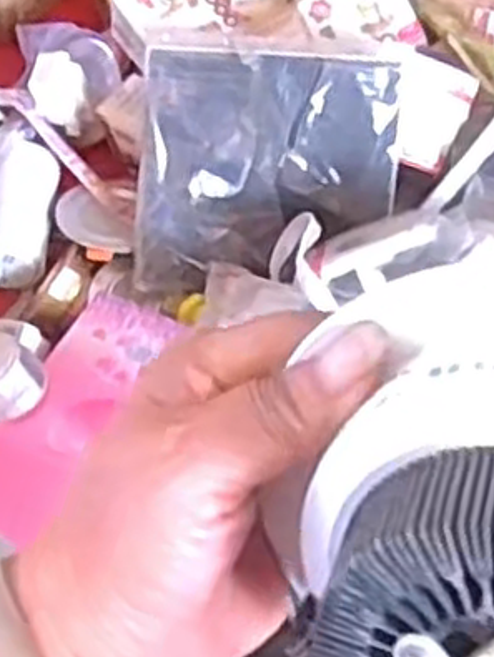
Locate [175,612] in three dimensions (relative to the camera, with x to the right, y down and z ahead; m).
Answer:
(-0.018, 0.068, 0.280)

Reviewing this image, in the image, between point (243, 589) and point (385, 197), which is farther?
point (385, 197)

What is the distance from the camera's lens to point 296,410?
0.27 m

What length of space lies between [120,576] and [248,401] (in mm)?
51

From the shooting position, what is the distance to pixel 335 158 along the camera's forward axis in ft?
2.73

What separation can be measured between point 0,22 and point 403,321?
0.84 m

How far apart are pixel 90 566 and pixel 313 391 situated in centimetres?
6.8

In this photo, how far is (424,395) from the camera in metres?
0.25

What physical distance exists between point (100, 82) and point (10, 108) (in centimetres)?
9.0

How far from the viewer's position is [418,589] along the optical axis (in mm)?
233

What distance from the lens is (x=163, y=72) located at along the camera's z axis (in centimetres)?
81.4

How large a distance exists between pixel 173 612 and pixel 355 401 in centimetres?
6.9

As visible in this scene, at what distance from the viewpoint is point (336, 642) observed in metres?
0.24

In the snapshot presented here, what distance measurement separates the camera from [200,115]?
0.83 metres

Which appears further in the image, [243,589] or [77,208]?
[77,208]

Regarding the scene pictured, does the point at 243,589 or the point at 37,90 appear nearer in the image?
the point at 243,589

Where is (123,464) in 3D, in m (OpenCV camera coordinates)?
(-0.029, 0.032, 0.266)

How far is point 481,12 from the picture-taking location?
928mm

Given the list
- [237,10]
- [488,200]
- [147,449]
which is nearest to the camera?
[147,449]

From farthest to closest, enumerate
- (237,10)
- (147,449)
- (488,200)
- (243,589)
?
1. (237,10)
2. (488,200)
3. (243,589)
4. (147,449)

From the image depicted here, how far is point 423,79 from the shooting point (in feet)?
2.73

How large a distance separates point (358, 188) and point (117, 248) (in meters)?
0.20

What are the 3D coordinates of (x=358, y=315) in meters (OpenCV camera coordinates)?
(0.026, -0.003, 0.268)
